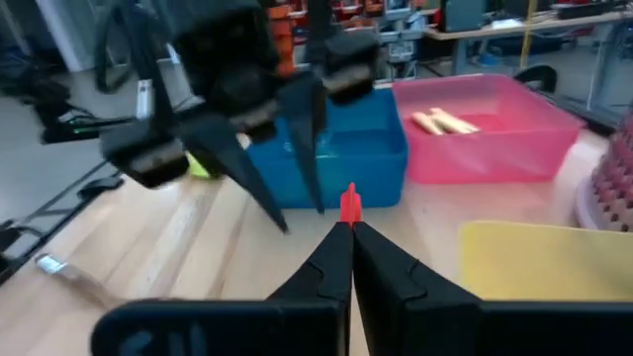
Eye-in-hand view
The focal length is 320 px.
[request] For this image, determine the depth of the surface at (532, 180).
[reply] 37.5 cm.
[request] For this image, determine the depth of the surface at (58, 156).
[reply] 280.0 cm.
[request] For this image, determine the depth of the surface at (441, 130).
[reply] 51.0 cm.
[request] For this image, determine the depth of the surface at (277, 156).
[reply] 47.9 cm.
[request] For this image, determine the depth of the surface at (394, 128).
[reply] 48.3 cm.
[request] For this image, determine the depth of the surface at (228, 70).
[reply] 20.4 cm.
